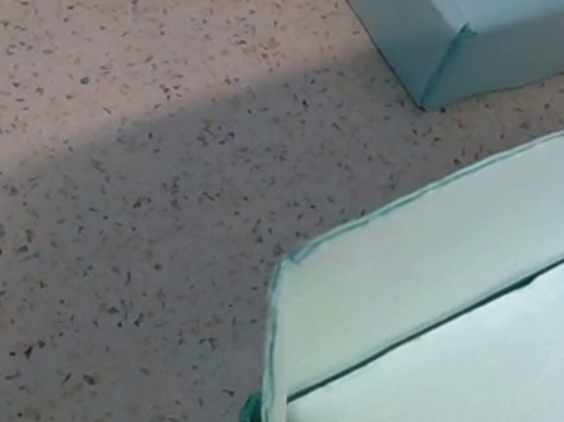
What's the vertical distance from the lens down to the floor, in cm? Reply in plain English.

The camera is at 20.2 centimetres.

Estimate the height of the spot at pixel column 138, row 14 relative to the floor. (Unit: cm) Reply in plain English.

It's 0.0 centimetres up.

